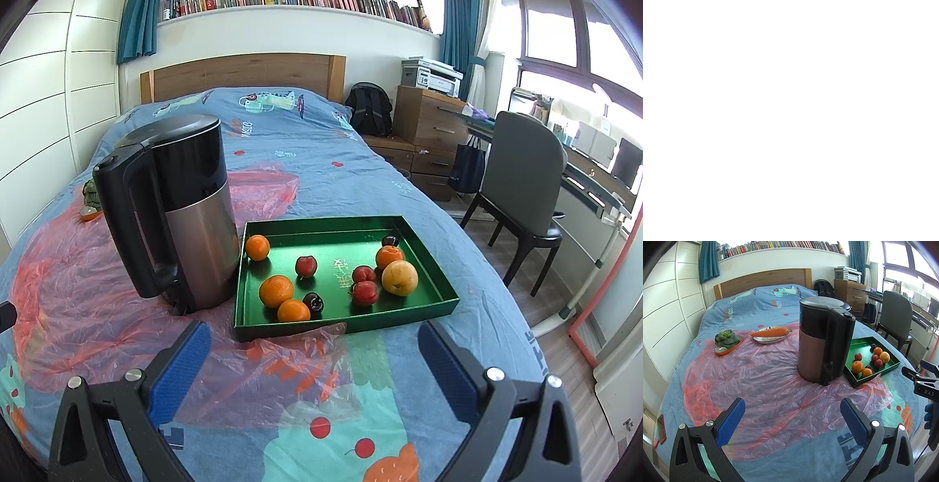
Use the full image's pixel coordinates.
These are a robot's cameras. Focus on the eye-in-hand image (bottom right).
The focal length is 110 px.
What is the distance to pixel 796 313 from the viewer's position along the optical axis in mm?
858

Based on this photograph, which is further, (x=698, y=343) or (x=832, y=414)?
(x=698, y=343)

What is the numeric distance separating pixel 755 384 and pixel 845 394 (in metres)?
0.280

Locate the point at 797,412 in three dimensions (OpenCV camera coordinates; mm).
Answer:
(15, 120, 276)

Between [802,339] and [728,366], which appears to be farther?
[728,366]

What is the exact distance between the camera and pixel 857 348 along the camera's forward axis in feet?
1.531

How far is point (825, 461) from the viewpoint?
0.180 metres

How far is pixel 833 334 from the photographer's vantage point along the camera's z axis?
217 mm

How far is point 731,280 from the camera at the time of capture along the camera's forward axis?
3.892ft

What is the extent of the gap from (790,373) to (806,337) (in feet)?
0.492

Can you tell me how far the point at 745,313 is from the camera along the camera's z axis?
986 millimetres

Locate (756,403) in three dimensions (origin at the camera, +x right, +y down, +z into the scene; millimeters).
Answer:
(-100, 106, 304)

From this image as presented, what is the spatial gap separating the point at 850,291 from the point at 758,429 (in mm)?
1984

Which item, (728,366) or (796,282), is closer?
(728,366)

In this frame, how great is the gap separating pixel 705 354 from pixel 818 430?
66.2 cm

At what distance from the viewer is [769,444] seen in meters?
0.216

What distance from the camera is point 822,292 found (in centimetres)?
145.3

